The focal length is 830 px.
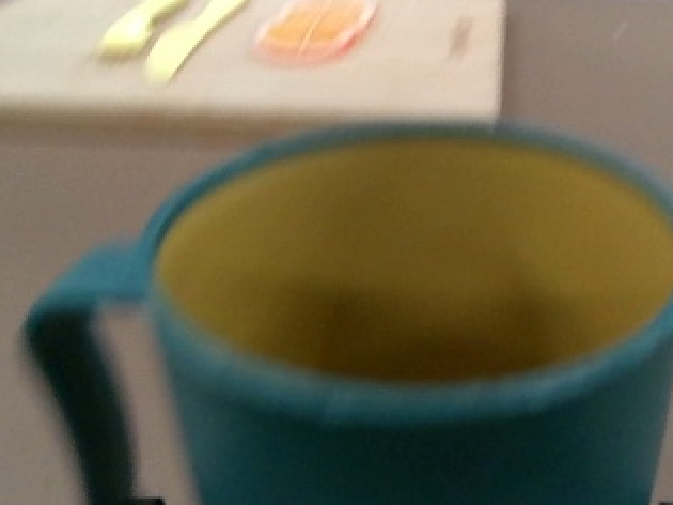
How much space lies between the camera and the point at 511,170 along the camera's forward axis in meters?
0.15

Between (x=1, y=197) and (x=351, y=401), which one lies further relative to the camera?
(x=1, y=197)

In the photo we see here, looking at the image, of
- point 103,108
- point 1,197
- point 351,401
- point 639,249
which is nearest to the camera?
point 351,401

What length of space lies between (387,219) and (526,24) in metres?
0.42

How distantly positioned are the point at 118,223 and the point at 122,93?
10.9cm

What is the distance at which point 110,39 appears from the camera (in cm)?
45.9

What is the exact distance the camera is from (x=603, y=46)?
494 mm

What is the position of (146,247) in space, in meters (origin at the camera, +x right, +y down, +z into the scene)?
(-0.028, -0.001, 0.130)

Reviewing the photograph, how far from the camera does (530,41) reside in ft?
1.66

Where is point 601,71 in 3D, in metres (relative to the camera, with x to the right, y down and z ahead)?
(0.151, -0.103, 0.455)

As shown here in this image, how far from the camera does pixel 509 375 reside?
6.55 inches

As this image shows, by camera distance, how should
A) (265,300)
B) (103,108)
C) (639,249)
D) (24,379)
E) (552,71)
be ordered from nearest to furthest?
1. (639,249)
2. (265,300)
3. (24,379)
4. (103,108)
5. (552,71)

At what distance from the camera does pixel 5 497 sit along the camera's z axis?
20.9 centimetres

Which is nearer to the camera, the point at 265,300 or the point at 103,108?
the point at 265,300

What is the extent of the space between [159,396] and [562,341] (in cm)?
12.6

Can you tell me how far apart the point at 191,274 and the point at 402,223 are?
1.71 inches

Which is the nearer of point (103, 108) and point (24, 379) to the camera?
point (24, 379)

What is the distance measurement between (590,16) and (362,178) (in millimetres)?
456

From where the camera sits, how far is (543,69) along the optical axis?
0.46 m

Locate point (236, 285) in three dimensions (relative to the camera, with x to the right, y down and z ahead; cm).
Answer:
(-1.7, 0.6, 14.8)

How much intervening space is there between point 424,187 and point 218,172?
0.126 ft

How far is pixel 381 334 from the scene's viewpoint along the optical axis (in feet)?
0.56

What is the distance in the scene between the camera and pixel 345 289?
164mm
